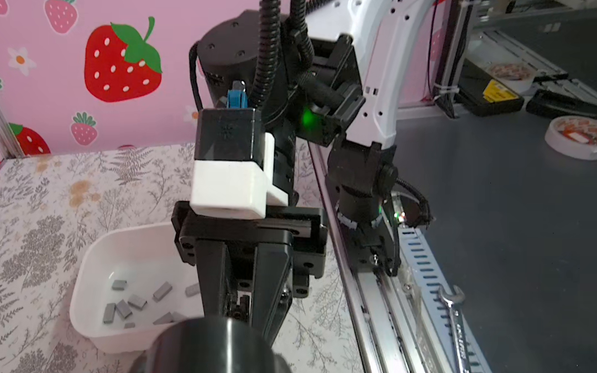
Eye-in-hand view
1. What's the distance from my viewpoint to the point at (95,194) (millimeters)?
675
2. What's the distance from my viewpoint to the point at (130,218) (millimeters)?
633
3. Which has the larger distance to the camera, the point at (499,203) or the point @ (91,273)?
point at (499,203)
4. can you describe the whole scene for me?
black and white robot arm parts fill the middle of the view, beside a white container of small grey pieces on a floral-patterned surface. behind it is a pink backdrop with strawberries and flowers. on the right there's a metal rail, a wrench and a dark grey surface with a few items on it.
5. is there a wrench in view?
yes, there's one at the lower right.
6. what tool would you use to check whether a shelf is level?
a spirit level
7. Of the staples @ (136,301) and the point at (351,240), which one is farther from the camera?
point at (351,240)
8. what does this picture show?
a black robot gripper is over a table with a floral cloth, next to a white container holding small grey pieces.
